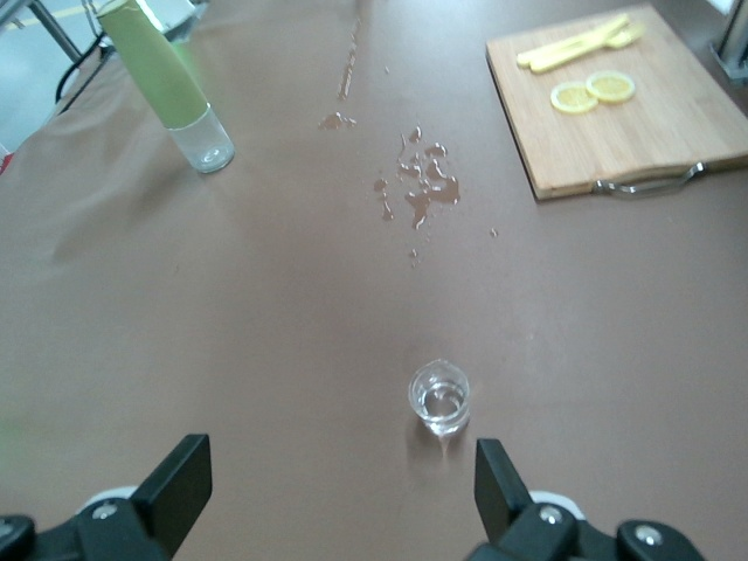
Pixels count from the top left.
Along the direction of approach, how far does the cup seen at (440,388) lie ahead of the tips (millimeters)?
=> 248 mm
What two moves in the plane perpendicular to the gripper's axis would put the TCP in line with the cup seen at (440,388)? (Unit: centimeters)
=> 7.1 cm to the right, then 6.8 cm down
